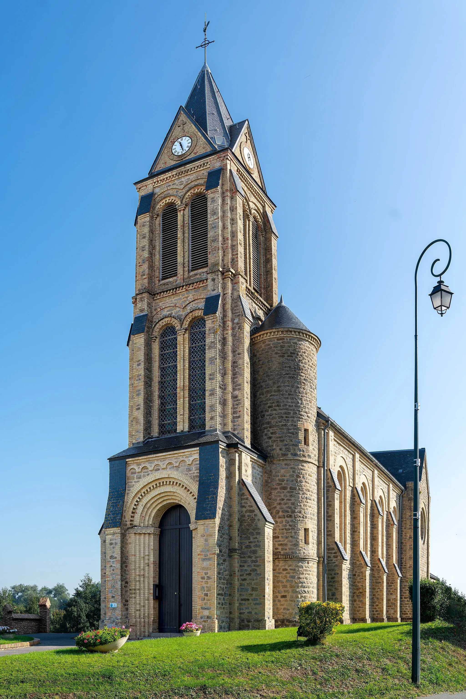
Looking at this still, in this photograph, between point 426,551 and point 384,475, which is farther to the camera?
point 426,551

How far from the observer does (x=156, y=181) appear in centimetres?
3403

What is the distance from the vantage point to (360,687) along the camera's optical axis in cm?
1633

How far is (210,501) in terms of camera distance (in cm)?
2514

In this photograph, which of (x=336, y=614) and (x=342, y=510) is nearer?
(x=336, y=614)

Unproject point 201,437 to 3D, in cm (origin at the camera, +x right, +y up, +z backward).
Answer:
(-128, -362, -2716)

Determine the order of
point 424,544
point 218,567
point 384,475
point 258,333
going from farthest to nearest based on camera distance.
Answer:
point 424,544
point 384,475
point 258,333
point 218,567

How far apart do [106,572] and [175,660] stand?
11773 mm

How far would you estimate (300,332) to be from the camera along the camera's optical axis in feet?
99.3

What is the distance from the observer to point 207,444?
85.9 ft

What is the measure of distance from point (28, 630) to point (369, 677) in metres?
19.8

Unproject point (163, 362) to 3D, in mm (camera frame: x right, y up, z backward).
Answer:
(-3306, -629, -31312)

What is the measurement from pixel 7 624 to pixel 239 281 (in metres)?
18.8

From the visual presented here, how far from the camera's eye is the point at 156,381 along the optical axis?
31047 millimetres

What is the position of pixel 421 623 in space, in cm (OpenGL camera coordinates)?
(729, -1060, -2567)

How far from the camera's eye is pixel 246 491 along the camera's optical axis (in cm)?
2628

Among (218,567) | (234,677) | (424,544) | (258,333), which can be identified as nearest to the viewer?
(234,677)

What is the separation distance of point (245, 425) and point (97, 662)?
13.7m

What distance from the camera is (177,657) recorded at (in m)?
16.6

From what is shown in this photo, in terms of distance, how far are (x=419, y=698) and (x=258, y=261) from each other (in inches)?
904

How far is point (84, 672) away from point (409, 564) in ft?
124

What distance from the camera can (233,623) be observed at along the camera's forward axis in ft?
81.5

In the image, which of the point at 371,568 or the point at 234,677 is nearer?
the point at 234,677
